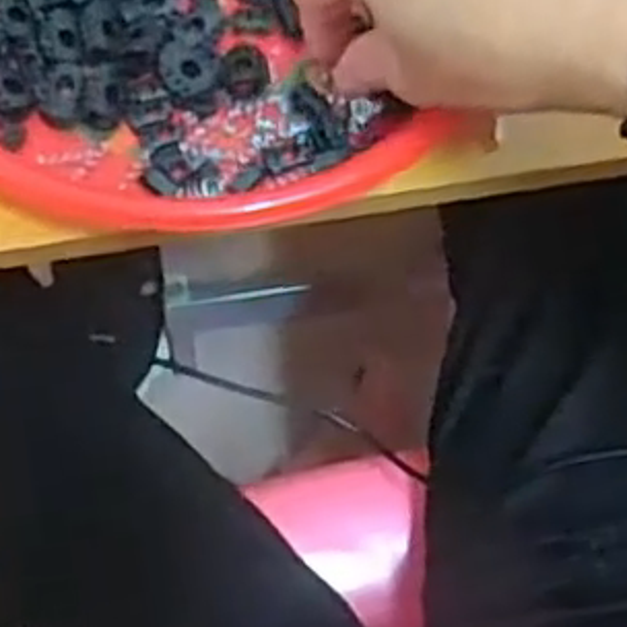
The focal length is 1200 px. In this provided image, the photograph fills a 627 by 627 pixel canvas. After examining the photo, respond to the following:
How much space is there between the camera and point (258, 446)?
92.6 centimetres

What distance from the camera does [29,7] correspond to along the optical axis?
42.3cm

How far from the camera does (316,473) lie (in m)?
0.87

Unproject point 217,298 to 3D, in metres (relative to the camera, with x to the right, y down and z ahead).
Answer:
(-0.070, -0.011, 0.867)

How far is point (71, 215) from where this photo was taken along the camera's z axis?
402mm

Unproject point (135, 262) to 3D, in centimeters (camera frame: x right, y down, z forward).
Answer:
(-13.4, -3.8, 89.2)

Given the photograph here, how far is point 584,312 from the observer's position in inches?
20.06

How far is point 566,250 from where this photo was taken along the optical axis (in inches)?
20.25

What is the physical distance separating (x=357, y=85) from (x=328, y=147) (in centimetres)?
2.5

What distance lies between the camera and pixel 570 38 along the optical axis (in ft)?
1.03

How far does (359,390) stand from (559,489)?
0.37 m

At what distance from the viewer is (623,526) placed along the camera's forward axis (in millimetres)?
487

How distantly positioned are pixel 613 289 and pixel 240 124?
18.4 cm

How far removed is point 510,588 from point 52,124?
254 mm

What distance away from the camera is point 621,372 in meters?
0.50

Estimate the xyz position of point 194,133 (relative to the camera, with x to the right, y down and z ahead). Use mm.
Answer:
(-42, -63, 417)
